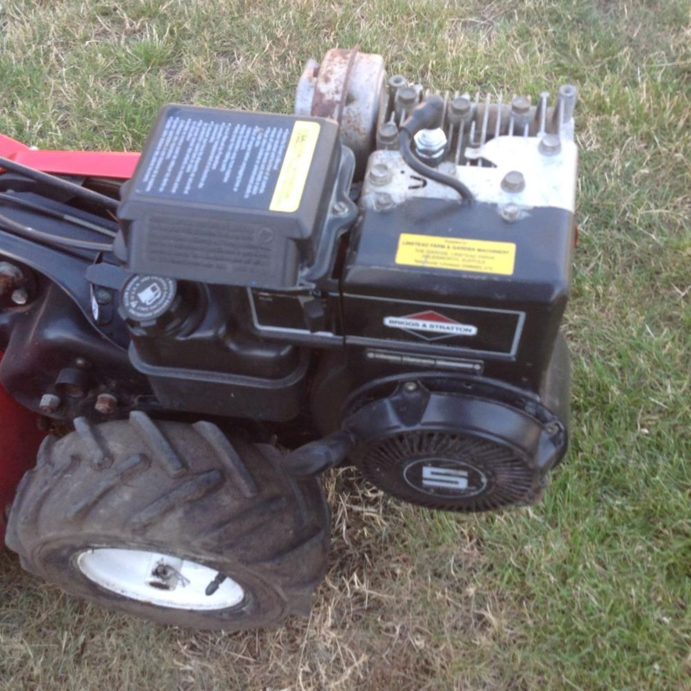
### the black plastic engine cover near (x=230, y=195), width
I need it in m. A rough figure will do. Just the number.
0.17

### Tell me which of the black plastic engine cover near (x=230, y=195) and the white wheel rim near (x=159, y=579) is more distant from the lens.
white wheel rim

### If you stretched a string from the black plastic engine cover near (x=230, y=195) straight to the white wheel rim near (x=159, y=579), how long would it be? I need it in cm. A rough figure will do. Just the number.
46

